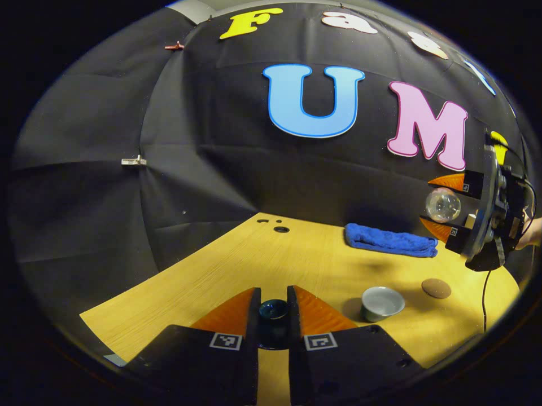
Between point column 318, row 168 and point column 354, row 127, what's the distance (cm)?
20.2
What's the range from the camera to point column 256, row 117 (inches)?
22.4
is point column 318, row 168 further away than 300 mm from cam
yep
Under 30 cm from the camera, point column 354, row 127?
nope
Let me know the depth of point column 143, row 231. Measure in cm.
56.4
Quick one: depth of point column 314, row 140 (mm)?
546
